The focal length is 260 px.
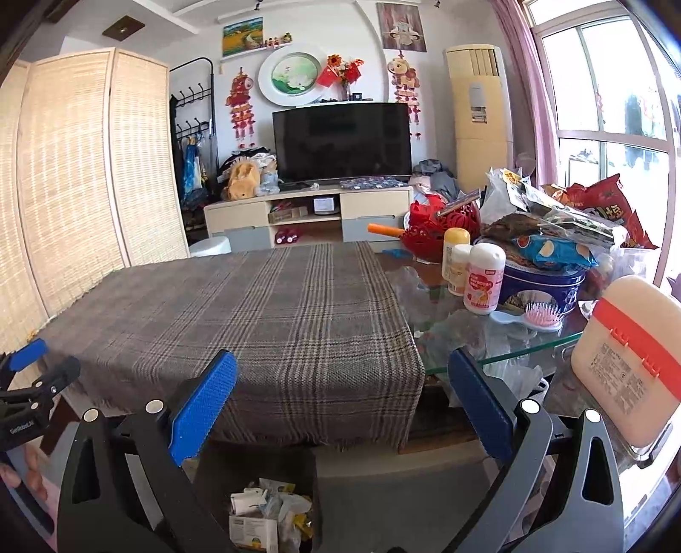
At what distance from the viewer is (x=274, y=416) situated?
313 mm

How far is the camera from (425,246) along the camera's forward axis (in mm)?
547

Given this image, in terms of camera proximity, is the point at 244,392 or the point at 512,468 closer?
the point at 512,468

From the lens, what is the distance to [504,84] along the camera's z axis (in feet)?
3.944

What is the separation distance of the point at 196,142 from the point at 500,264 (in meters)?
2.447

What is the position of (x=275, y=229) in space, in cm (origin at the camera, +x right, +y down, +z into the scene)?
(-47.9, -37.0, 187.4)

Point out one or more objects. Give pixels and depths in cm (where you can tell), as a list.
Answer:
- pink brush (543, 317): 31.1 cm
- cream box (629, 365)
- blue tin (549, 285): 32.0 cm
- red basket (433, 229): 51.4 cm

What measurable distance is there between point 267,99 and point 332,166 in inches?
34.62

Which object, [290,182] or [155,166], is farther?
[290,182]

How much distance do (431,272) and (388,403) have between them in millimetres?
340

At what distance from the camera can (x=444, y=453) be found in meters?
0.475

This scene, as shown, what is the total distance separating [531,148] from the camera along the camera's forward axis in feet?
4.568

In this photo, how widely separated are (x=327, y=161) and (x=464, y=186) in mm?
1087

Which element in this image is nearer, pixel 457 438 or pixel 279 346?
pixel 279 346

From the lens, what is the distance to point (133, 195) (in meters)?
0.906

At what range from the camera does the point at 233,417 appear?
318mm

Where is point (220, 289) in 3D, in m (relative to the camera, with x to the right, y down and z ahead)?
(-0.261, 0.021, 0.532)

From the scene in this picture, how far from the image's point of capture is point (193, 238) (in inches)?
80.52
